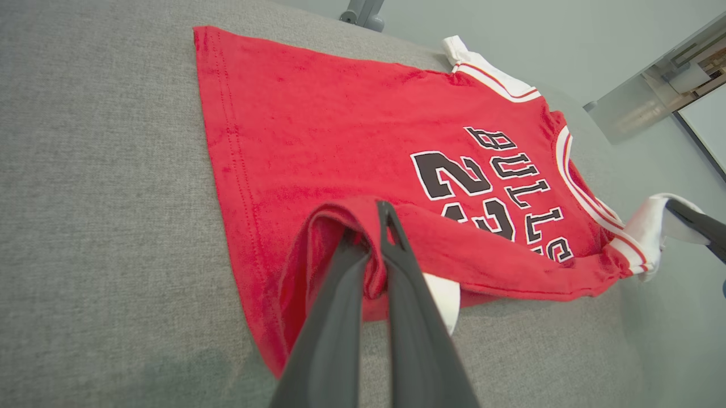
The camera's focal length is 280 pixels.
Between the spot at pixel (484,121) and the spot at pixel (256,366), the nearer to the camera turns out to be the spot at pixel (256,366).
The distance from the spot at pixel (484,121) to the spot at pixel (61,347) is 35.8 cm.
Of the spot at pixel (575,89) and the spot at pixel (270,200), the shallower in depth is the spot at pixel (270,200).
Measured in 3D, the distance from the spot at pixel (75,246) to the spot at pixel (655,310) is 53.9 cm.
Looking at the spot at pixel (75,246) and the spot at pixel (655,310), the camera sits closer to the spot at pixel (75,246).
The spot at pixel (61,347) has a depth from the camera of 10.5 cm.
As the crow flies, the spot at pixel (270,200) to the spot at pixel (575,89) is 122.0 cm.
